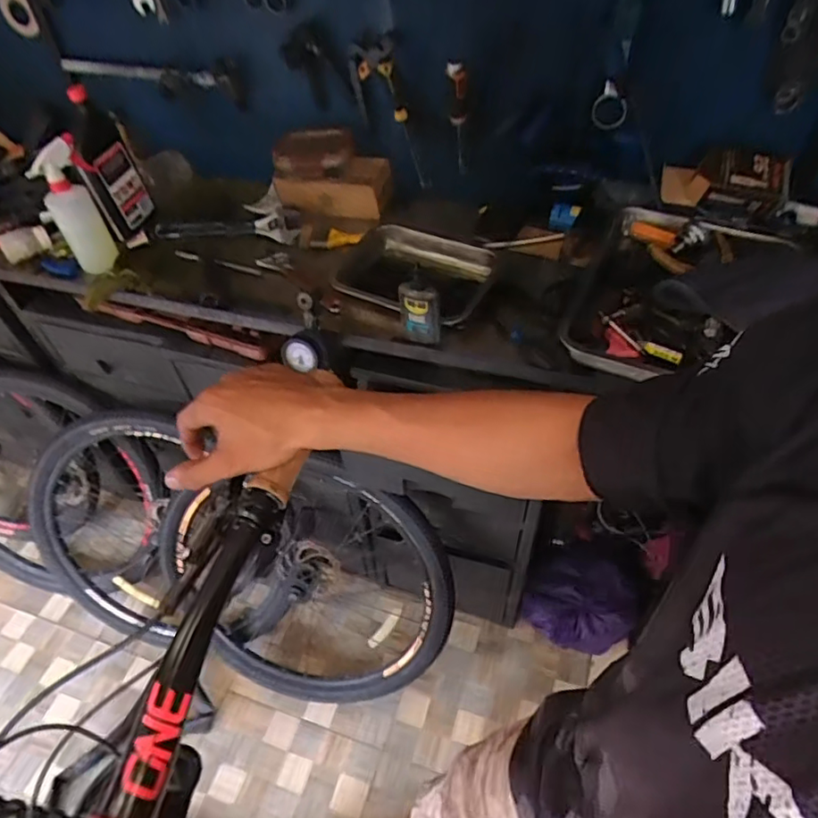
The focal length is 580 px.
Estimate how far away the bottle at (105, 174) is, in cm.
107.4
